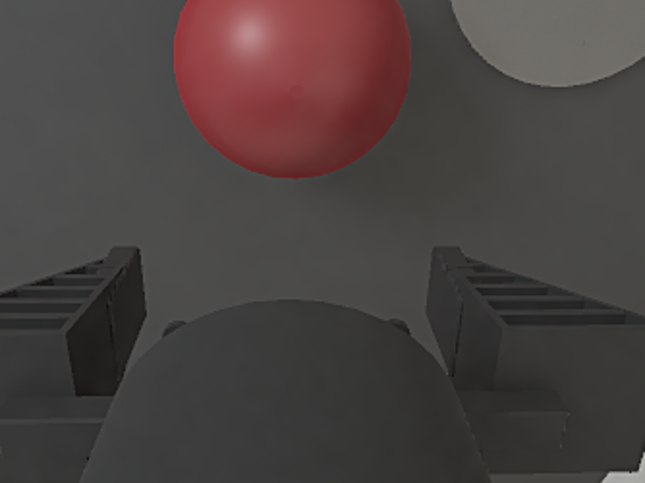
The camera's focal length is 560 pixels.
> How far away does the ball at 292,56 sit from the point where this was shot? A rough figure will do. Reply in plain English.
The ball at 292,56 appears at a camera distance of 5 inches.
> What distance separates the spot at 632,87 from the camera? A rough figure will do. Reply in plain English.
Looking through the camera, the spot at 632,87 is about 8 inches away.
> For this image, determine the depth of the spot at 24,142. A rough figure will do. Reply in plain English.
Seen from the camera, the spot at 24,142 lies at a depth of 8 inches.
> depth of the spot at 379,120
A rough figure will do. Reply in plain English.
The z-distance from the camera to the spot at 379,120 is 6 inches.
